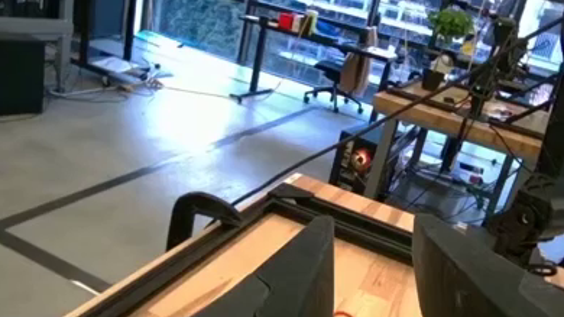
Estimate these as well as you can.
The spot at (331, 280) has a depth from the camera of 0.3 ft.
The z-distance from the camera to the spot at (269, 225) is 2.4 ft.
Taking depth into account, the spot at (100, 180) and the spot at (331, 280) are 9.2 ft apart.
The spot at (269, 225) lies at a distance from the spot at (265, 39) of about 14.9 ft.
